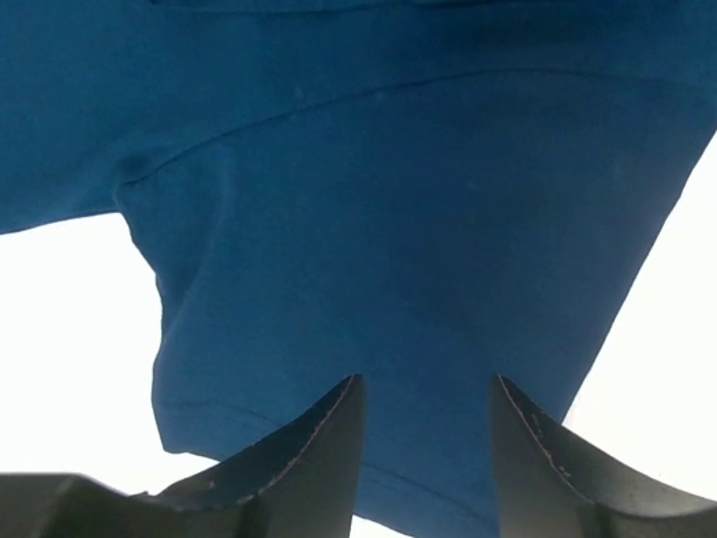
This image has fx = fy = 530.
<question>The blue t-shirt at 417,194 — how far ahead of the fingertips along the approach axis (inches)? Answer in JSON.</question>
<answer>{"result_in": 3.0}</answer>
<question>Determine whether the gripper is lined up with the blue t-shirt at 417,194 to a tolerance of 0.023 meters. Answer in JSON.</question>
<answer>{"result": true}</answer>
